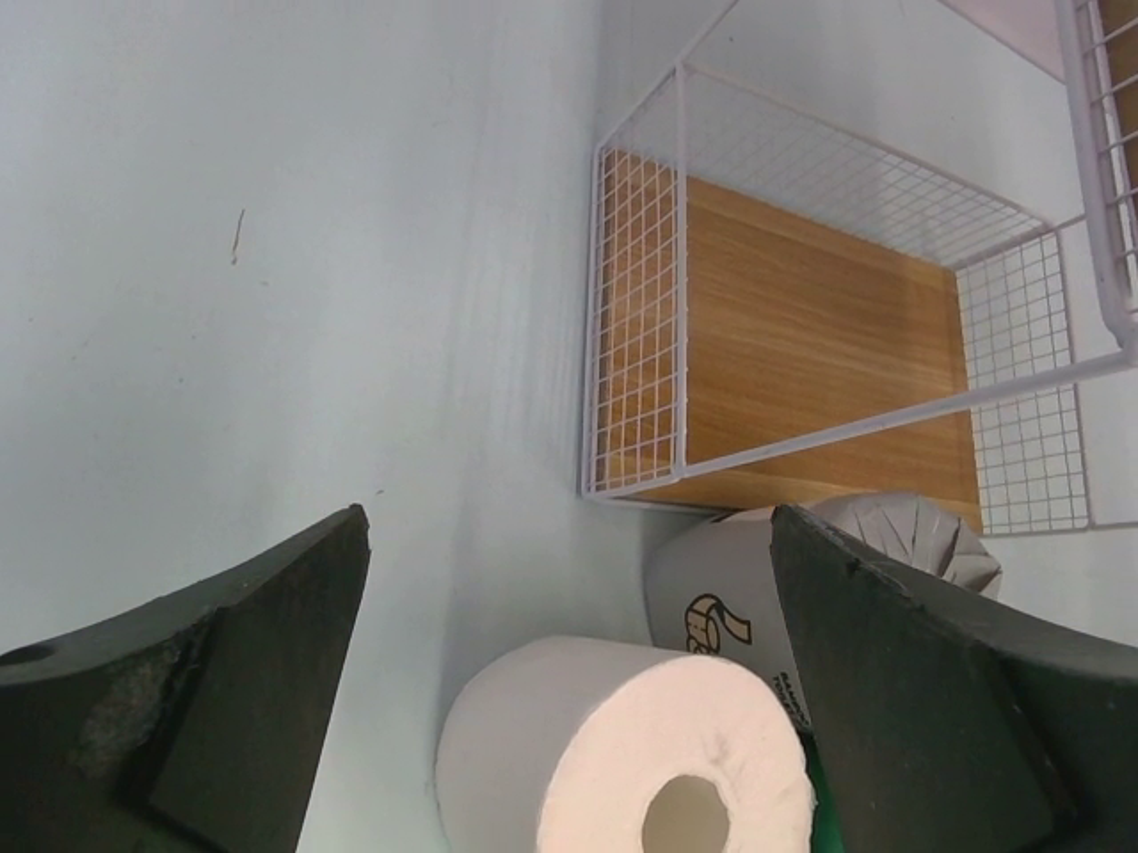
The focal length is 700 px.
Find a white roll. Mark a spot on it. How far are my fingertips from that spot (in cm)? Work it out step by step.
Where the fingertips would meet: at (566, 514), depth ≈ 14.9 cm
White roll: at (582, 745), depth ≈ 21.5 cm
Forward = object depth − fingertip depth = 21.5 − 14.9 = 6.6 cm
Right of the fingertips ≈ 0.4 cm
Down from the fingertips ≈ 7.9 cm
Straight-line distance = √(forward² + right² + down²) = √(6.6² + 0.4² + 7.9²) = 10.3 cm
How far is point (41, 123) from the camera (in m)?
0.271
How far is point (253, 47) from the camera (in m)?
0.315
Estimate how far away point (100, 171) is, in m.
0.277
